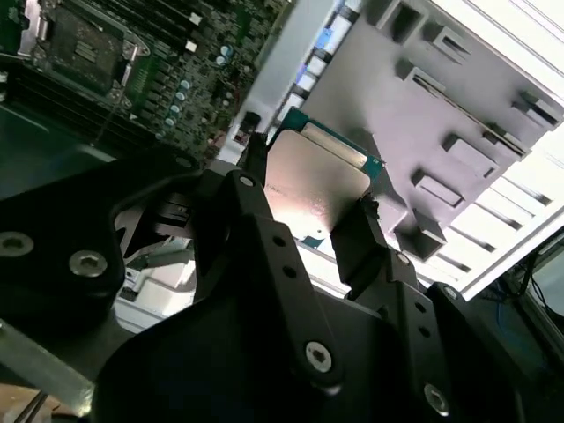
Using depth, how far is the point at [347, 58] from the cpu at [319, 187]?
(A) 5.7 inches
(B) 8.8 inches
B
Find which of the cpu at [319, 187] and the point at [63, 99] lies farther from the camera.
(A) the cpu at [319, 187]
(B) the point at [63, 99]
B
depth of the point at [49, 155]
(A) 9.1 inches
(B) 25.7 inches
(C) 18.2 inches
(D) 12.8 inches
D
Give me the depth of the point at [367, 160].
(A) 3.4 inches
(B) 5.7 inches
B
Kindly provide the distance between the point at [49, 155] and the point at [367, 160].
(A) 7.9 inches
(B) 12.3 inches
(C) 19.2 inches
B
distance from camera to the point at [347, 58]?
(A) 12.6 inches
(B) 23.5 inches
A
